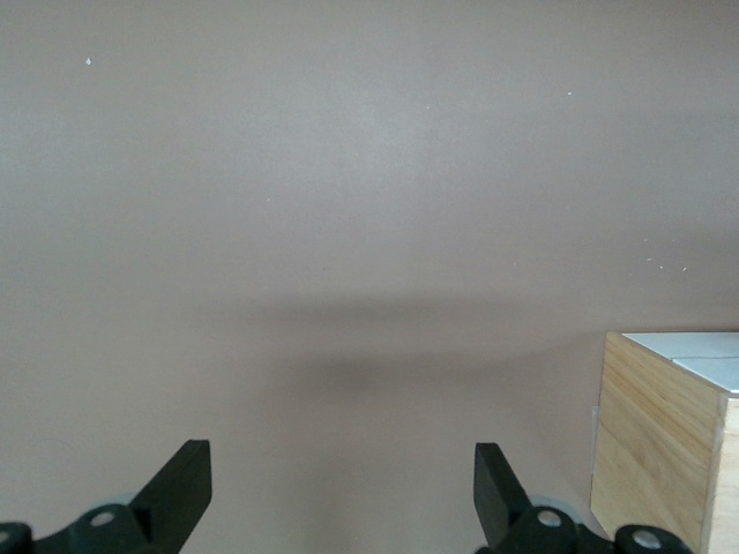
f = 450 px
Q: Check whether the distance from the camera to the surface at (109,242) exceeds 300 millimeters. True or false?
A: True
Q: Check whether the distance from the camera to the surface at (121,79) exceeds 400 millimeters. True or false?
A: True
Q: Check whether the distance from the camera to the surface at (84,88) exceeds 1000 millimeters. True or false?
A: False
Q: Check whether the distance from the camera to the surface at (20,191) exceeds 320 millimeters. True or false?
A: True
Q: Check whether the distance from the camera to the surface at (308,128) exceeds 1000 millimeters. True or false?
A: False
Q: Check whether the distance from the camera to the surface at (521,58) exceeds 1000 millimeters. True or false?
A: False
